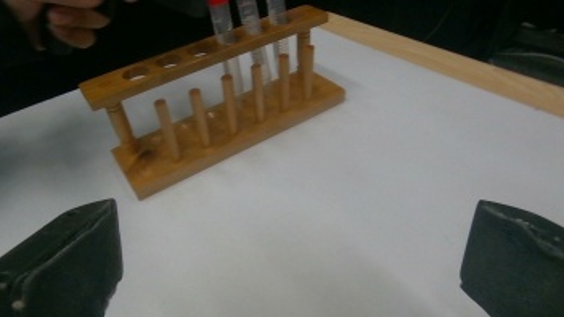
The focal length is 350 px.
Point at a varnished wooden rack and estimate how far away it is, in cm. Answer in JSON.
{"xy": [159, 156], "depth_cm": 31.9}
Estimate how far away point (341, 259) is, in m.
0.25
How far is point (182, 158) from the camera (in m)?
0.32
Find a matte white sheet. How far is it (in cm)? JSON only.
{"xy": [294, 253], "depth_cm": 25.4}
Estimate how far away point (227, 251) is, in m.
0.26
